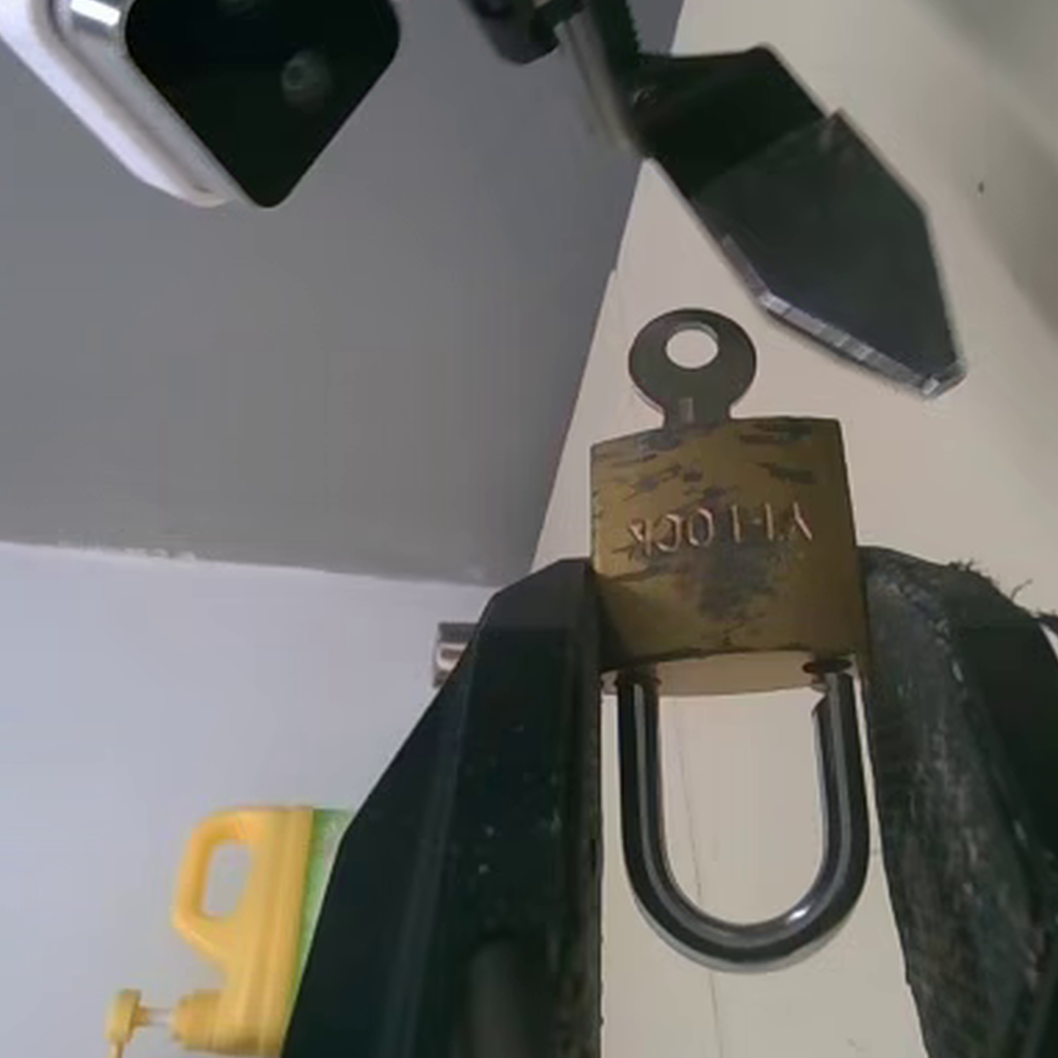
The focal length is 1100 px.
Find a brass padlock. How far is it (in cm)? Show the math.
Position in the image: (724, 524)
Edges: (593, 516), (845, 484)
Apparent size = sqrt((845 - 593)^2 + (516 - 484)^2) = 254 px
True size: about 2.4 cm
Distance from the camera = focal length * true size / apparent size = 1100 * 2.4 / 254 = 10.4 cm
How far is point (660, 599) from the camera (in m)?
0.096
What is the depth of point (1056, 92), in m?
0.223
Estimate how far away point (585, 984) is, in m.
0.067
